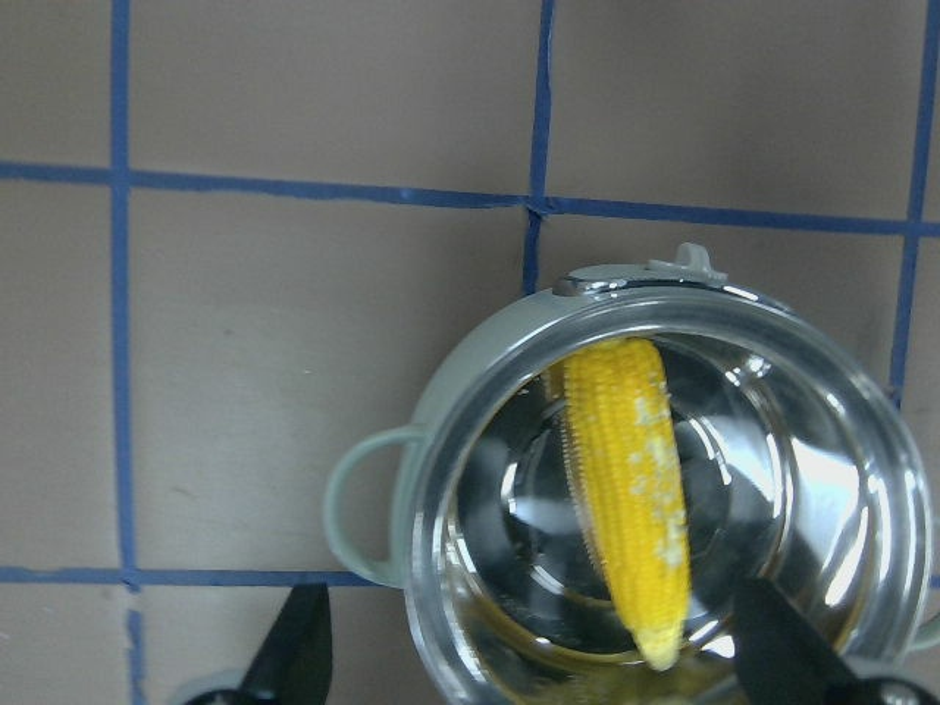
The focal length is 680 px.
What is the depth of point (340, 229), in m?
0.428
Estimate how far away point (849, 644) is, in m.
0.354
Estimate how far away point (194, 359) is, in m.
0.432
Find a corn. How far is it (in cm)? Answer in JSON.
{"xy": [622, 454], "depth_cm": 35.4}
